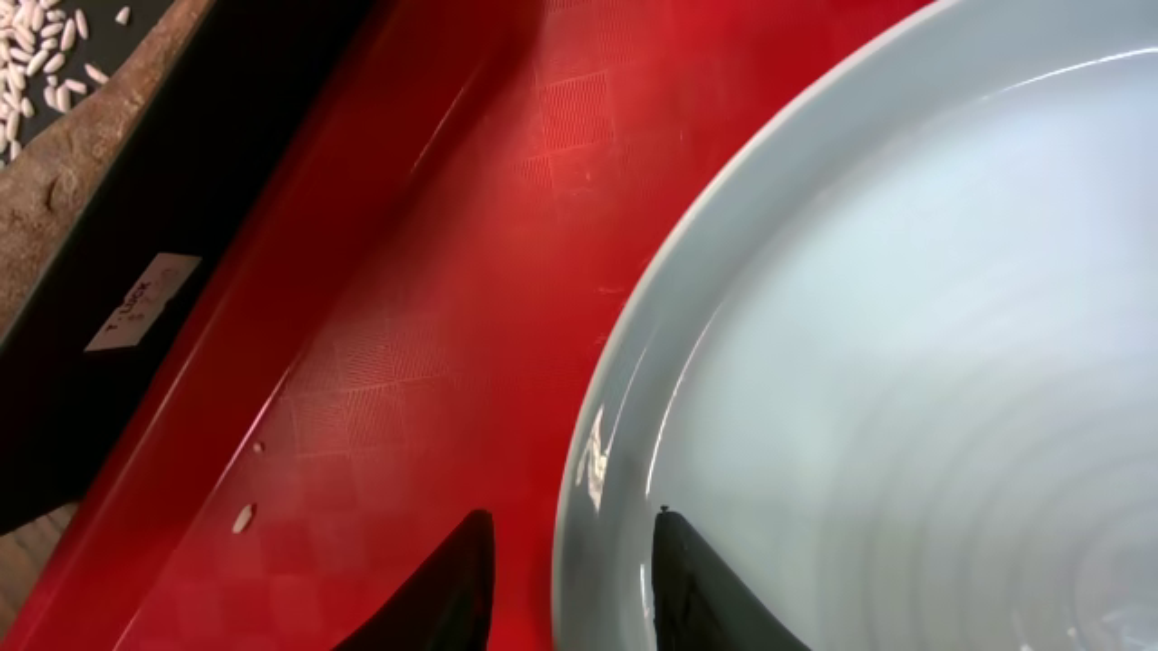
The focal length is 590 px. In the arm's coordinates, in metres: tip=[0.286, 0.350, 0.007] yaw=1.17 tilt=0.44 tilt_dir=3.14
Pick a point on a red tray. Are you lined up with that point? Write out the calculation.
Red tray: pixel (388, 349)
Going straight down, the gripper lands at: (571, 539)
Gap right in the image ≈ -0.040 m
Gap up in the image ≈ 0.030 m
Image right, in the arm's axes = (cos(yaw), sin(yaw)) = (cos(1.17), sin(1.17)) = (0.390, 0.921)
Image up, in the arm's axes = (-sin(yaw), cos(yaw)) = (-0.921, 0.390)
Move = gap right * image right + gap up * image up = -0.040 * (0.390, 0.921) + 0.030 * (-0.921, 0.390) = (-0.043, -0.025) m
Goal = tip + move = (0.286, 0.350) + (-0.043, -0.025) = (0.243, 0.325) m
Distance to move = sqrt((-0.043)^2 + (-0.025)^2) = 0.050 m
Lined up (within 0.02 m)? 0.050 >= 0.02, so no
